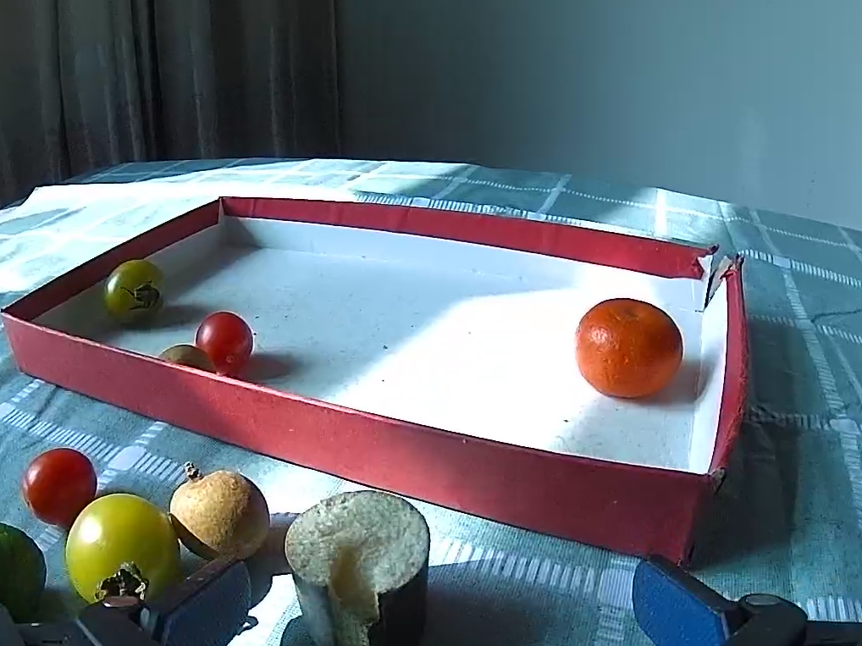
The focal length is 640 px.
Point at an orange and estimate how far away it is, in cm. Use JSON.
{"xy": [629, 347], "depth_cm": 23.4}
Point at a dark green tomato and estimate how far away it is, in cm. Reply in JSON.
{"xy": [134, 289], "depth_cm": 29.2}
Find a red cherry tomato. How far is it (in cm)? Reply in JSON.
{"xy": [225, 343], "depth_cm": 25.3}
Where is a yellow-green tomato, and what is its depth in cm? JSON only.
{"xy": [121, 546], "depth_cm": 14.9}
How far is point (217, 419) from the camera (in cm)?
21.9
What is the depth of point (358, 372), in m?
0.267
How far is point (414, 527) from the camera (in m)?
0.149
